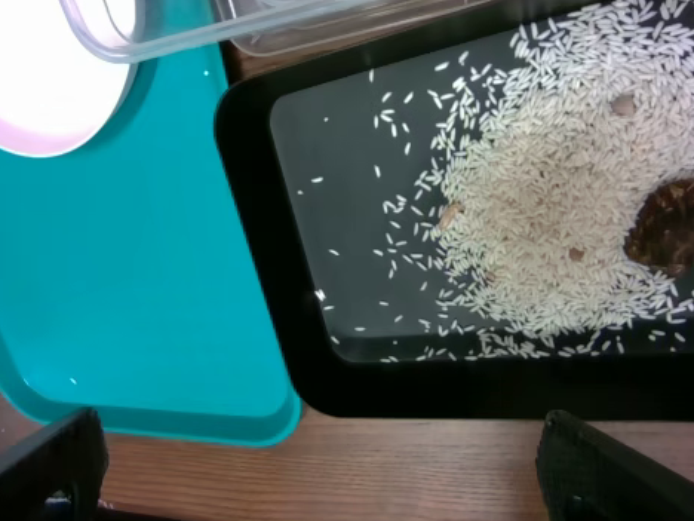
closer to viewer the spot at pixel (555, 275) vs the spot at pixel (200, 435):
the spot at pixel (555, 275)
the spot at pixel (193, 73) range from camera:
10.4 inches
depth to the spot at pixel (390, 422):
12.2 inches
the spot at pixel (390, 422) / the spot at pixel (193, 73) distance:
9.5 inches
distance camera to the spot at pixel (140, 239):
12.6 inches
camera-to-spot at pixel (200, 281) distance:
12.5 inches
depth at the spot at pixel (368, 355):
11.8 inches
